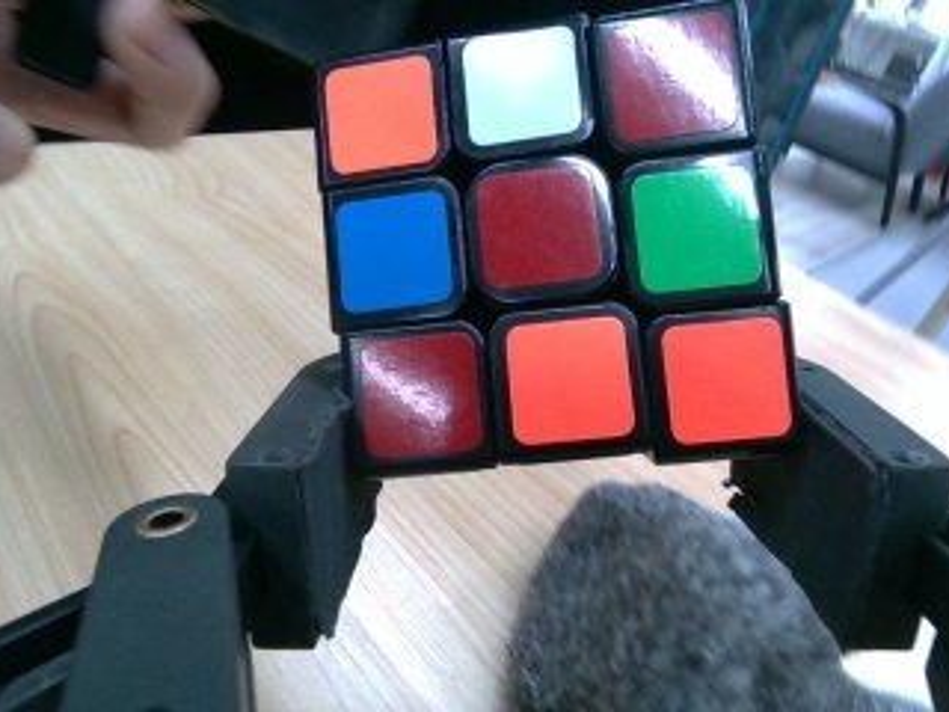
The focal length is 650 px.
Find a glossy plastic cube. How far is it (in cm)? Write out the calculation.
Location: (553, 241)
Edge pixels: (331, 269), (773, 222)
Apparent size = sqrt((773 - 331)^2 + (269 - 222)^2) = 444 px
Physical size: about 5.6 cm
Distance from the camera = focal length * physical size / apparent size = 650 * 5.6 / 444 = 8.2 cm
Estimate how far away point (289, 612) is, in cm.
7.1
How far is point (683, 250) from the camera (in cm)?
7.9
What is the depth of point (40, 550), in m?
0.192
